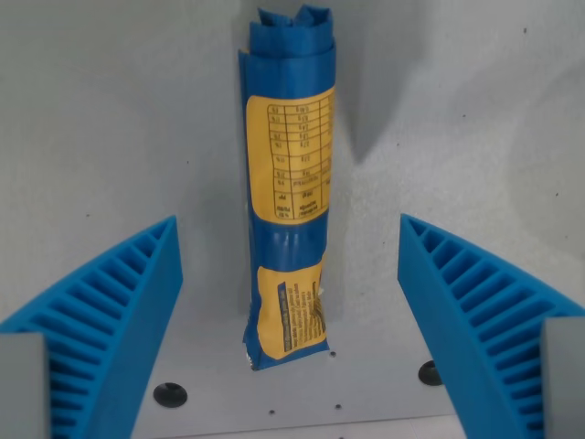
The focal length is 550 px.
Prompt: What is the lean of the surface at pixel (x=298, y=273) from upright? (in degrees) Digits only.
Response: 77

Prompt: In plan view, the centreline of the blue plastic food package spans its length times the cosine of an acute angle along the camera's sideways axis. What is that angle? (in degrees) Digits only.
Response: 89

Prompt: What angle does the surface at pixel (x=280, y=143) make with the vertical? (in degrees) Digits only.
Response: 71

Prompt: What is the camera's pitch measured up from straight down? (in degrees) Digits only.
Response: 27

